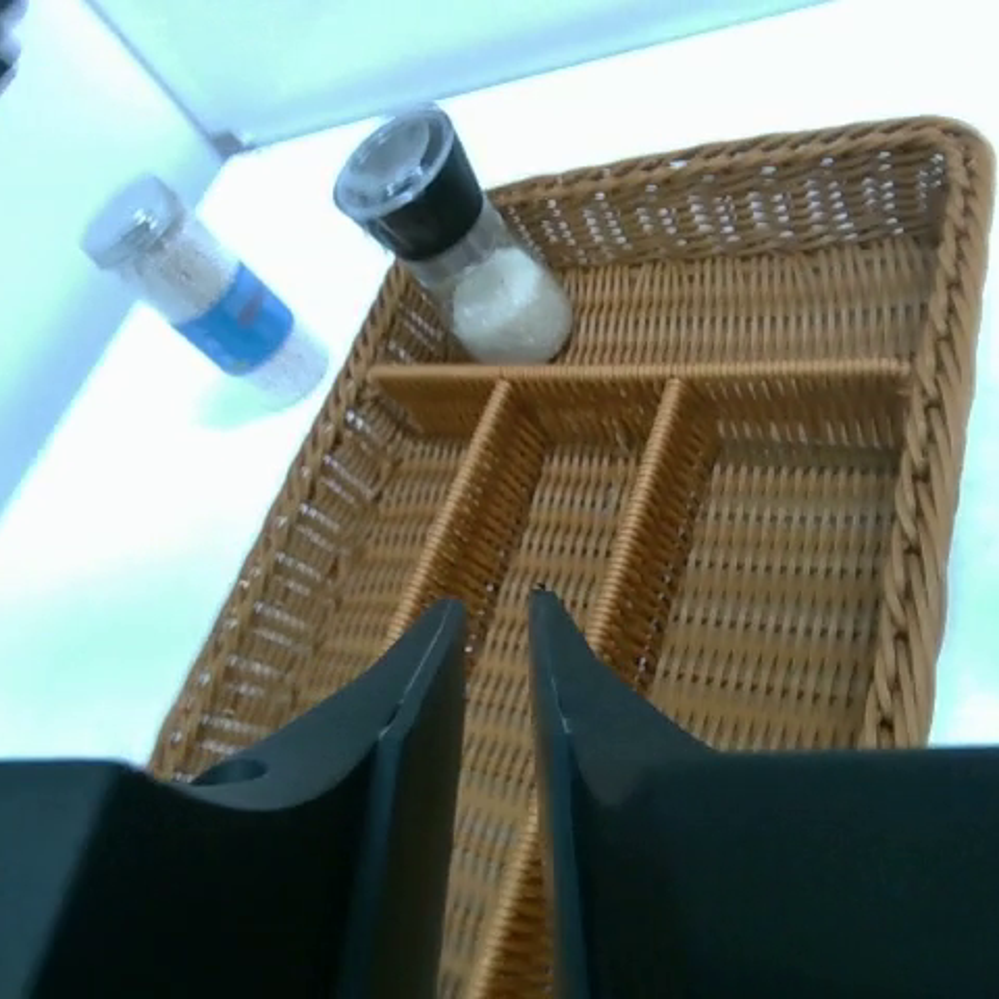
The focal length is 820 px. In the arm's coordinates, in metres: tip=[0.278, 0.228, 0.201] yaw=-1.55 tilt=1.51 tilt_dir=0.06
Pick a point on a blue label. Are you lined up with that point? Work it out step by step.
Blue label: at (244, 327)
Spot straight below the gripper: (757, 839)
Error right in the image: about -0.236 m
Error up in the image: about 0.304 m
Image right, in the arm's axes = (cos(yaw), sin(yaw)) = (cos(-1.55), sin(-1.55)) = (0.021, -1.000)
Image up, in the arm's axes = (-sin(yaw), cos(yaw)) = (1.000, 0.021)
Move = error right * image right + error up * image up = -0.236 * (0.021, -1.000) + 0.304 * (1.000, 0.021) = (0.299, 0.242) m
Target = tip + move = (0.278, 0.228) + (0.299, 0.242) = (0.577, 0.470) m
Distance to move = sqrt(0.299^2 + 0.242^2) = 0.385 m
Lined up (within 0.02 m)? 0.385 >= 0.02, so no
